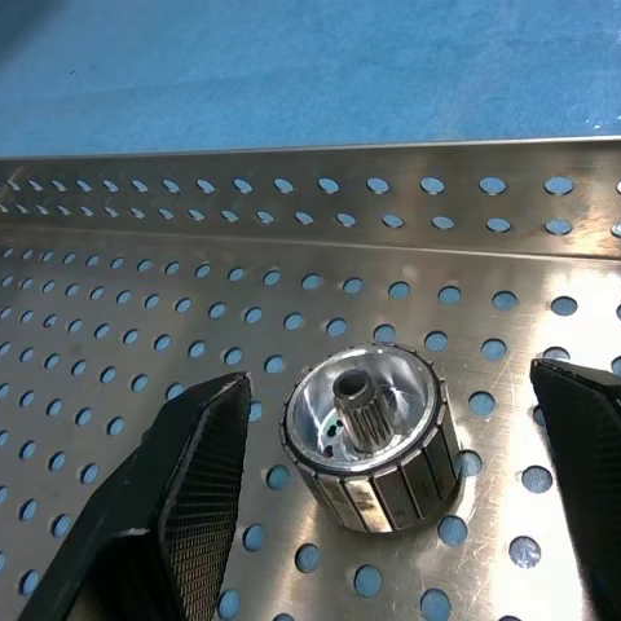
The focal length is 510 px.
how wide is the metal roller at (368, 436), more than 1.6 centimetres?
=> yes
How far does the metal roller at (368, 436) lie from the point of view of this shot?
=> The metal roller at (368, 436) sits about 0.100 metres away.
